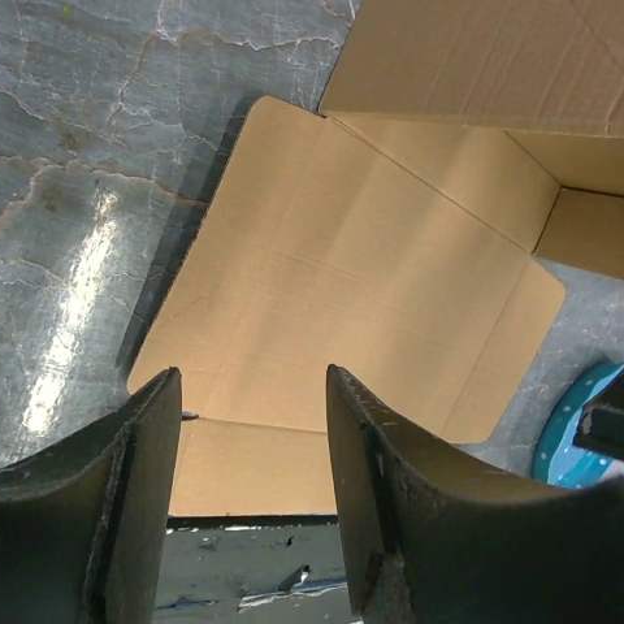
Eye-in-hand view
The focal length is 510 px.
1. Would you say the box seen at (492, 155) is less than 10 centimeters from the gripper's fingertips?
nope
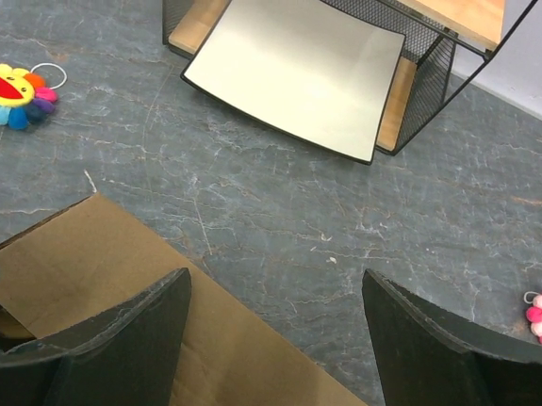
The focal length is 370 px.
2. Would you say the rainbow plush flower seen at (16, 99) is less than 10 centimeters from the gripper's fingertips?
nope
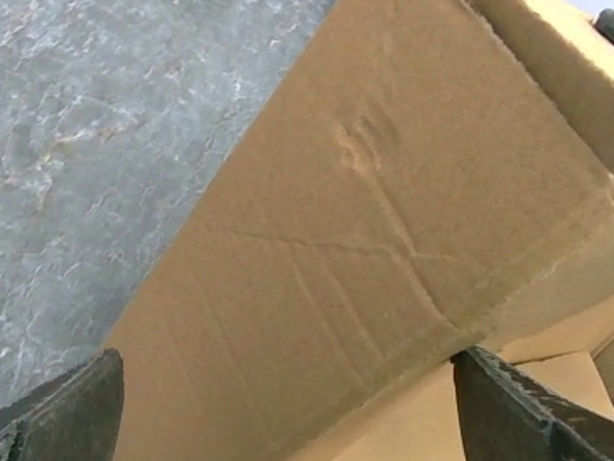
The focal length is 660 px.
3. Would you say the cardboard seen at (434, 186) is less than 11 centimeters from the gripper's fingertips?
yep
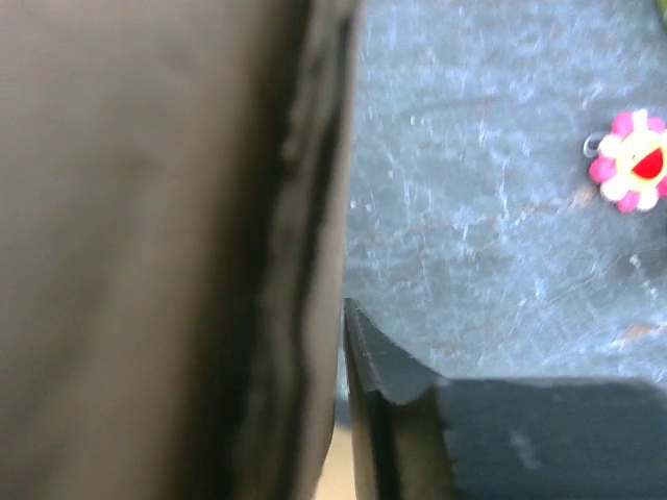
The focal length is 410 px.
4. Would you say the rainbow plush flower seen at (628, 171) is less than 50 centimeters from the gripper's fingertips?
yep
